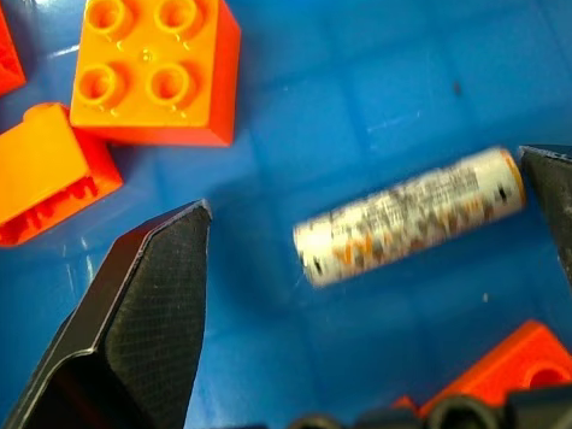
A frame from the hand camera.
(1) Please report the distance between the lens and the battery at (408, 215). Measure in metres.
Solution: 0.095 metres
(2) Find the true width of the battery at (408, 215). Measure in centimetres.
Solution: 1.4 centimetres
